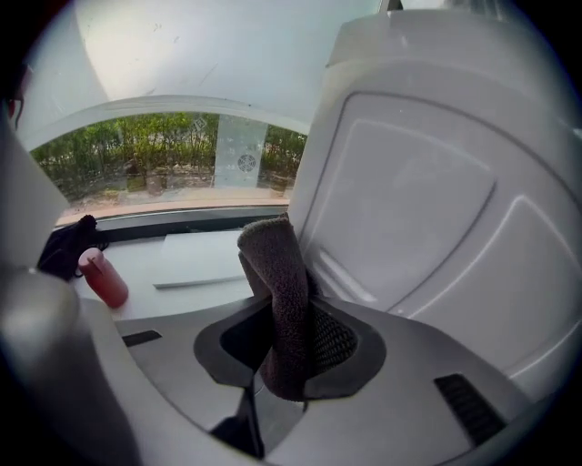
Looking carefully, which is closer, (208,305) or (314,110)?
(208,305)

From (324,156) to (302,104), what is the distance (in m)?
0.543

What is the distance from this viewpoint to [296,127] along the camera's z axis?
45.9 cm

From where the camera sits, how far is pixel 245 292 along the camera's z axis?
1.050 feet

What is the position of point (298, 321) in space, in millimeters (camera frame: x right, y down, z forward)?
(4, 66, 88)

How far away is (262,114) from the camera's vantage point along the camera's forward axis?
372 millimetres

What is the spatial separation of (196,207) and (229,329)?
0.542m

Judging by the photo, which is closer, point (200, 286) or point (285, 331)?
point (285, 331)

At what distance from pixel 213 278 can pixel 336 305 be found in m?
0.336

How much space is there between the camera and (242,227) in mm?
501

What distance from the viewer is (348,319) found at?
0.211 ft

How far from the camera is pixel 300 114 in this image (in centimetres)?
43.9

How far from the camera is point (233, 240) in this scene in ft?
1.432

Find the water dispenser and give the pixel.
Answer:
(427, 200)

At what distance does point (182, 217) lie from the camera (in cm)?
39.6

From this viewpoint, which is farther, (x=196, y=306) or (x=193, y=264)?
(x=193, y=264)

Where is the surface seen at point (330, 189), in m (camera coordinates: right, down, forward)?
(0.025, -0.026, 0.086)

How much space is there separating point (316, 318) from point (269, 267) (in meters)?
0.048
